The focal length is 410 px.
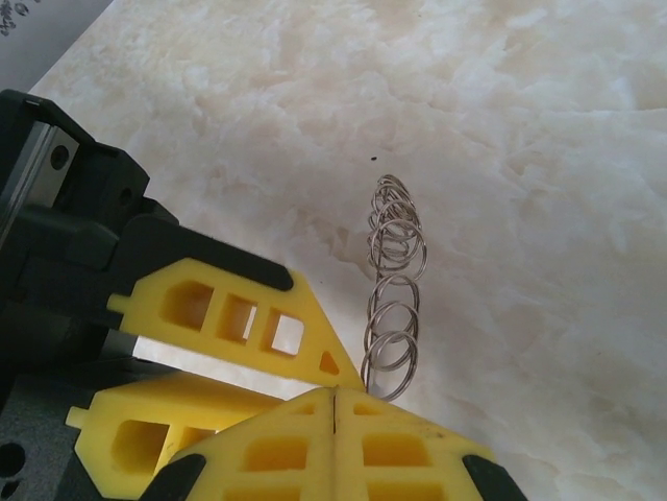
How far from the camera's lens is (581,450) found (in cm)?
18.8

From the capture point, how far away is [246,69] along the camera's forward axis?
379mm

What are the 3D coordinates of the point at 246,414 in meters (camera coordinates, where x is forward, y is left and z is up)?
(0.096, 0.021, -0.038)

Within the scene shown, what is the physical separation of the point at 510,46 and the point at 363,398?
0.292m

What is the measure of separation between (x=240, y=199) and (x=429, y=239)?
0.500 feet

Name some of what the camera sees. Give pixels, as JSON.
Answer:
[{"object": "keyring", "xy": [395, 262]}]

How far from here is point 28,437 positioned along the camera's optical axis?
8.2 cm

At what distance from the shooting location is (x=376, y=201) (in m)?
0.271

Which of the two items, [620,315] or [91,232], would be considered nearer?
[91,232]

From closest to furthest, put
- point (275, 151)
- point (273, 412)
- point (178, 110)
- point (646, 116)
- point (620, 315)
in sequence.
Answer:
point (273, 412) → point (620, 315) → point (646, 116) → point (275, 151) → point (178, 110)

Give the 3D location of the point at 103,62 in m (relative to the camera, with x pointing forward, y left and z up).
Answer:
(0.481, 0.273, 0.228)

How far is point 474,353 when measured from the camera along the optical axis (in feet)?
0.721

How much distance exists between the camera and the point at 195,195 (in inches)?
13.40

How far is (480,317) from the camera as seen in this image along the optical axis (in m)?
0.225

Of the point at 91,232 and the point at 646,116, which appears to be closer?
the point at 91,232

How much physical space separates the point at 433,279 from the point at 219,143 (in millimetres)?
222

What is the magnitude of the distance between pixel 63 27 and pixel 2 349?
65.5 centimetres

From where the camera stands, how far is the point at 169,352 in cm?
29.0
